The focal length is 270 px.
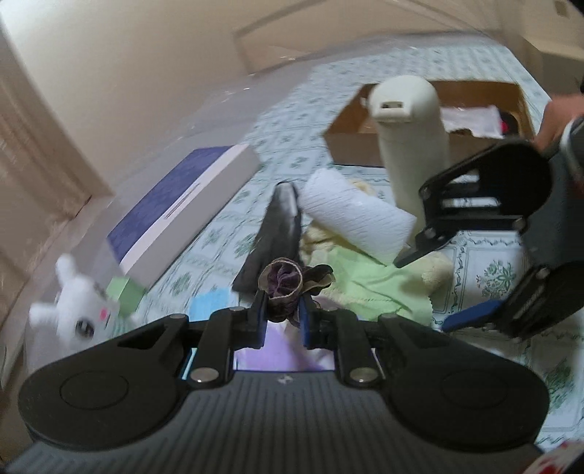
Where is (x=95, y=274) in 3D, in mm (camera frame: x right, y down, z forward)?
(-537, 120, 628)

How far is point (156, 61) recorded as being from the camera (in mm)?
1126

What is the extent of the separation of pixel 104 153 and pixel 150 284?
37.02 inches

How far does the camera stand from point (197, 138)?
1001mm

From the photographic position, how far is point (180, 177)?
0.614 m

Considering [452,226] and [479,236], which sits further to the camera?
[479,236]

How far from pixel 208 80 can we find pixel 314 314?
167.6 centimetres

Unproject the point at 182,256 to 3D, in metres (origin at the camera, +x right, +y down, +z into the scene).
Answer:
(-0.192, 0.046, 0.482)

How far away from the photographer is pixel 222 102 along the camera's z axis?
51.32 inches

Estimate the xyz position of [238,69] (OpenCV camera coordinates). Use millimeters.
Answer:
(-313, -1080, 1568)

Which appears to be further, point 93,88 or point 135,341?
point 93,88

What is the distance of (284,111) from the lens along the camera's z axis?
0.756m

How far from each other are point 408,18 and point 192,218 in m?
1.364

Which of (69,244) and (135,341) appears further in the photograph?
(69,244)

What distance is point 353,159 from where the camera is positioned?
43.0 centimetres

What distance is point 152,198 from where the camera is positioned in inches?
23.85

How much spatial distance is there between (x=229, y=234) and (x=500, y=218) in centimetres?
40.7

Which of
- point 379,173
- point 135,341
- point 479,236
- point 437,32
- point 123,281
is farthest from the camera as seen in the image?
point 437,32

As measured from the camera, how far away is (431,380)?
0.168 ft

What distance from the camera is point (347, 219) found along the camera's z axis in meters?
0.263

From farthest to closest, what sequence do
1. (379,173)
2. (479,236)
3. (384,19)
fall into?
(384,19) → (379,173) → (479,236)

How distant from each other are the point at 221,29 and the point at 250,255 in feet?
5.816

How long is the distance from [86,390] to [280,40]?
182.6 centimetres
